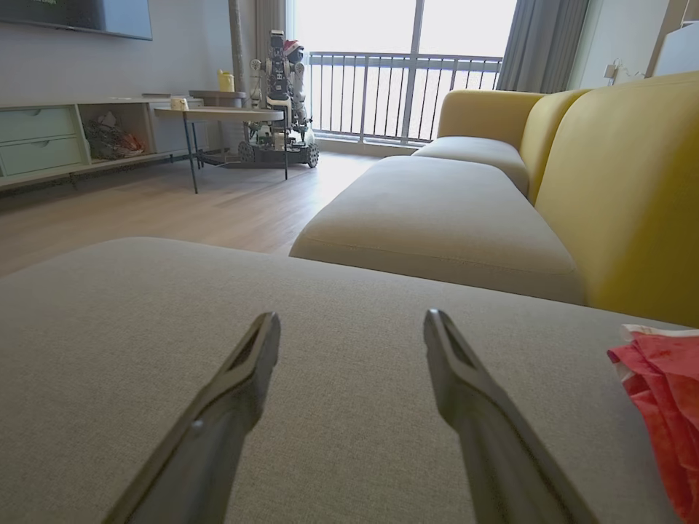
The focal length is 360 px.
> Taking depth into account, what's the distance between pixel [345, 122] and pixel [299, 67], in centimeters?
123 centimeters
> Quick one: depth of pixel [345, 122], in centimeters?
422 centimeters
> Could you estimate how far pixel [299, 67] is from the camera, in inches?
120 inches
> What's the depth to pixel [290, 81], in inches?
118 inches
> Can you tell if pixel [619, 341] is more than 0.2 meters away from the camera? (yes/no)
Yes
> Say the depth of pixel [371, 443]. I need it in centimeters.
23 centimeters
